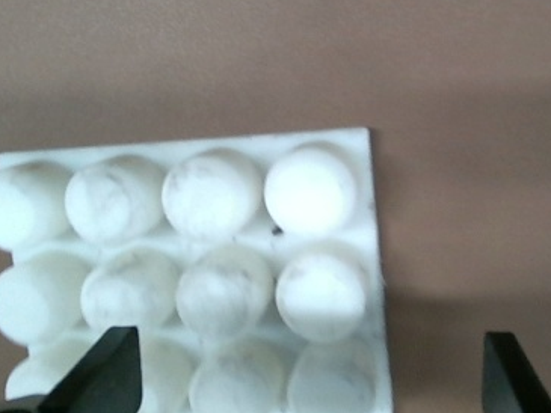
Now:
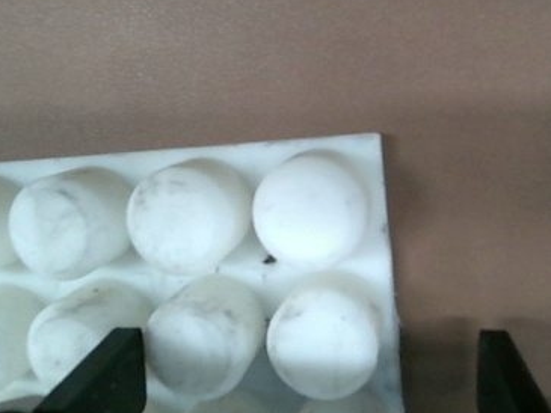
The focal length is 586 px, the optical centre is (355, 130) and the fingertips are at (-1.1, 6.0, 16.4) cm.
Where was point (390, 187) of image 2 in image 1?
[376, 173]
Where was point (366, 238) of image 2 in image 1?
[356, 214]
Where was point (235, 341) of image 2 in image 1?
[250, 296]
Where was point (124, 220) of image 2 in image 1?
[160, 199]
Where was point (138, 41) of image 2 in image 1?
[163, 45]
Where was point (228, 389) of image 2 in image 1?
[245, 334]
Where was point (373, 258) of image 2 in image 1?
[362, 230]
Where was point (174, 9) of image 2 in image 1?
[194, 10]
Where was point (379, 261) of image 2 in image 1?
[367, 233]
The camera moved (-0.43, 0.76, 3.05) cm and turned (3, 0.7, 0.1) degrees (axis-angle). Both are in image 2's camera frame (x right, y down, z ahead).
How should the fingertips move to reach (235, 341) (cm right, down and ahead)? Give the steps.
Match in image 1: (250, 296)
Lens distortion: small
Corrected for the turn = (250, 296) rotated by (-3, -0.7, -0.1) degrees = (241, 330)
Disparity in y = 330 − 341 = -11 px
Pixels from centre = 330 − 130 = 200 px
Depth = (focal length × move down − pixels from centre × move ahead) / disparity = (586 × 0.76 − 200 × 3.05) / (-11) = (445.36 − 610) / (-11) = -164.64 / (-11) = 15.0 cm
Right of the camera = (x − centre x) × depth / focal length = (235 − 355) × 15.0 / 586 = -3.1 cm
Down from the camera = (y − centre y) × depth / focal length = (341 − 130) × 15.0 / 586 = 5.4 cm
Offset = (right, down, depth) − fingertips = (-3.1, 5.4, 15.0) − (-1.1, 6.0, 16.4) = (-2.0, -0.6, -1.4) cm
Between the fingers? maybe
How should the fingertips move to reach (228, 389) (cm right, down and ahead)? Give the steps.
Match in image 1: (245, 334)
Lens distortion: small, but the shift is too small to rely on once the turn is undone
Depth by eye ≈ 14.5 cm
Right of the camera = (x − centre x) × depth / focal length = (228 − 355) × 14.5 / 586 = -3.1 cm
Down from the camera = (y − centre y) × depth / focal length = (389 − 130) × 14.5 / 586 = 6.4 cm
Offset = (right, down, depth) − fingertips = (-3.1, 6.4, 14.5) − (-1.1, 6.0, 16.4) = (-2.0, 0.4, -1.9) cm
Between the fingers? maybe
